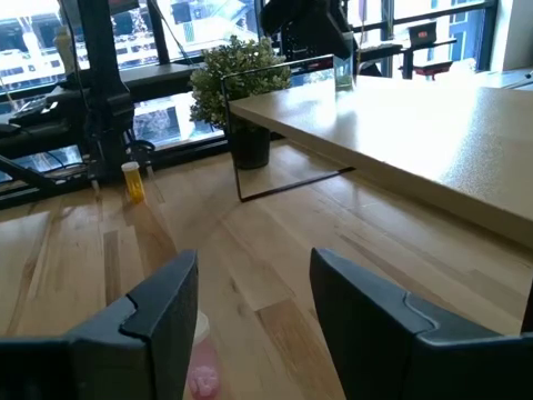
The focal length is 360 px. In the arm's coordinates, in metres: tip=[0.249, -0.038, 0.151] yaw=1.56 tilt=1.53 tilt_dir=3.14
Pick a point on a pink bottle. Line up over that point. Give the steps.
Pink bottle: at (200, 367)
Going straight down, the gripper lands: below the picture
Gap right in the picture ≈ -0.057 m
Gap up in the picture ≈ 0.115 m
Picture right, in the arm's axes = (cos(yaw), sin(yaw)) = (cos(1.56), sin(1.56)) = (0.011, 1.000)
Picture up, in the arm's axes = (-sin(yaw), cos(yaw)) = (-1.000, 0.011)
Move = gap right × picture right + gap up × picture up = -0.057 × (0.011, 1.000) + 0.115 × (-1.000, 0.011) = (-0.116, -0.056) m
Goal = tip + move = (0.249, -0.038) + (-0.116, -0.056) = (0.133, -0.094) m
Length of the move = √((-0.116)² + (-0.056)²) = 0.129 m
Already lined up (within 0.02 m)? 0.129 ≥ 0.02, so no
